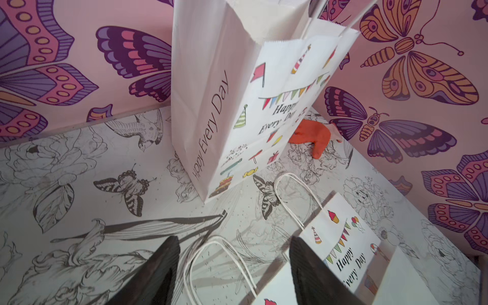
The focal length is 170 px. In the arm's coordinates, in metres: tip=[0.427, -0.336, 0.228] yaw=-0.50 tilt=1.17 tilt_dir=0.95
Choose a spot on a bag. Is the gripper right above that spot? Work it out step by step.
Bag: pixel (256, 57)
Spot straight below the gripper: (198, 278)
Offset right in the picture: about 0.000 m
Offset up in the picture: about 0.102 m
Picture right, in the arm's axes = (cos(yaw), sin(yaw)) = (cos(-0.50), sin(-0.50)) = (0.878, -0.479)
Picture up, in the arm's axes = (-sin(yaw), cos(yaw)) = (0.479, 0.878)
Move = offset right * picture right + offset up * picture up = 0.000 * (0.878, -0.479) + 0.102 * (0.479, 0.878) = (0.049, 0.090) m
New position = tip + move = (0.427, -0.336) + (0.049, 0.090) = (0.476, -0.246) m
Length of the move = sqrt(0.049^2 + 0.090^2) = 0.102 m
Lined up (within 0.02 m)? 0.102 >= 0.02, so no
